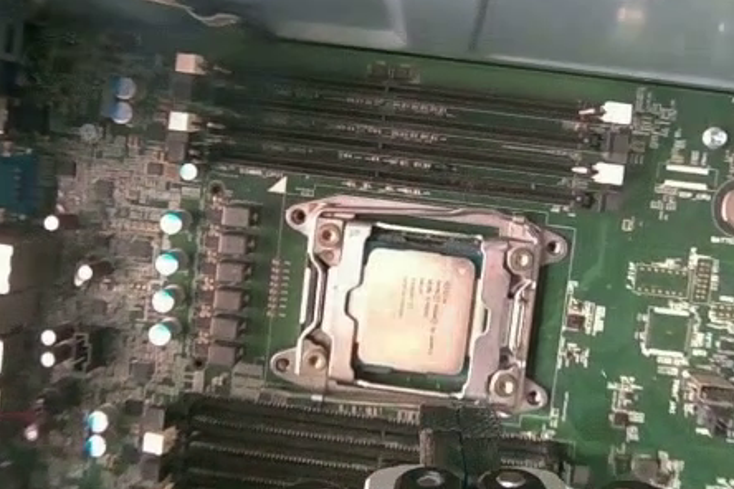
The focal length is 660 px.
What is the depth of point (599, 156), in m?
0.229
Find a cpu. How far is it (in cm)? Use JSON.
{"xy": [412, 306], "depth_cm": 23.6}
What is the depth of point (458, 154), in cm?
24.0
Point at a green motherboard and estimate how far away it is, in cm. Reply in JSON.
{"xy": [685, 327], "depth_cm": 24.1}
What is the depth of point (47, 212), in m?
0.248
